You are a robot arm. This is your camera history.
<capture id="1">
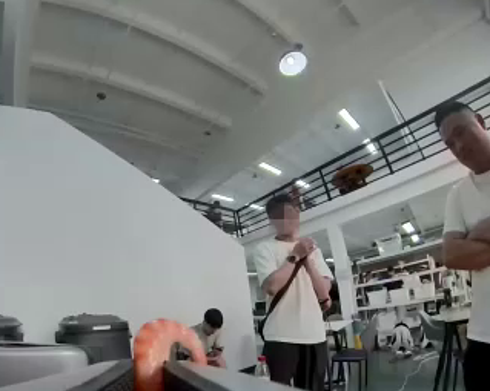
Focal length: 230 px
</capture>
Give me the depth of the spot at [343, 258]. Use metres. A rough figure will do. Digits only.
4.2

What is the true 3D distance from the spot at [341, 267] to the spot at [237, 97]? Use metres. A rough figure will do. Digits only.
4.2

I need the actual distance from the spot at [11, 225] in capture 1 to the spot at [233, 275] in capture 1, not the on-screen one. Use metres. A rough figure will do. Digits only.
2.8

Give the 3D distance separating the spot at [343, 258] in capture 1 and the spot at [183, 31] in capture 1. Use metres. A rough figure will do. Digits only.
4.9

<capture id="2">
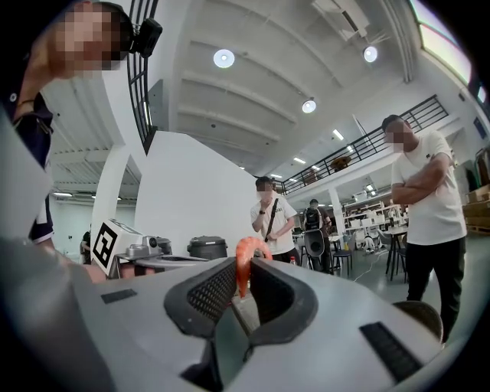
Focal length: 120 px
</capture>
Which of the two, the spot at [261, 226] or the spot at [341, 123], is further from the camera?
spot at [341, 123]

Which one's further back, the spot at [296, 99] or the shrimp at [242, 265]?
spot at [296, 99]

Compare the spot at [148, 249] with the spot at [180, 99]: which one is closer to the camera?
spot at [148, 249]

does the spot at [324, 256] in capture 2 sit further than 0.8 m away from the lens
yes

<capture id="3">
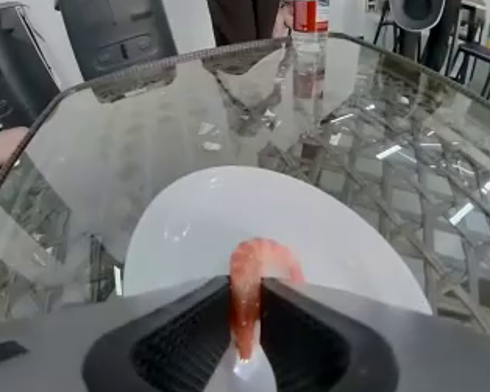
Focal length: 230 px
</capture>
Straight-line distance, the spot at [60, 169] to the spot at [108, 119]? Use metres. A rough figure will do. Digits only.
0.1

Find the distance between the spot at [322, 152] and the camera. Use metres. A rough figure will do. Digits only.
0.2

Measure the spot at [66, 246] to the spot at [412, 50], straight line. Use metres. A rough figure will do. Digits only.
1.8

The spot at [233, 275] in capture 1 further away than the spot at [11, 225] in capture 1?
yes

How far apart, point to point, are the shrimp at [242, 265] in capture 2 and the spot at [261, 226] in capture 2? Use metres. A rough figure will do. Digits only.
1.3

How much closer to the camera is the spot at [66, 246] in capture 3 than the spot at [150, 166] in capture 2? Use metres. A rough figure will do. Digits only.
1.7

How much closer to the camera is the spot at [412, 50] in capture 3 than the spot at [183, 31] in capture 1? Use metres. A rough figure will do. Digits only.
2.9

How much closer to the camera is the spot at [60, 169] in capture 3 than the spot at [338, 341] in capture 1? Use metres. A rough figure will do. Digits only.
2.2

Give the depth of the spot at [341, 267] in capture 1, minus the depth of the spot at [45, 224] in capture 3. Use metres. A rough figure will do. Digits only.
4.0

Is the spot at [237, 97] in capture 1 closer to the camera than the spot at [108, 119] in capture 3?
no

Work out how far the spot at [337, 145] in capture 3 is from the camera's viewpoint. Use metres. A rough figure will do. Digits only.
0.2

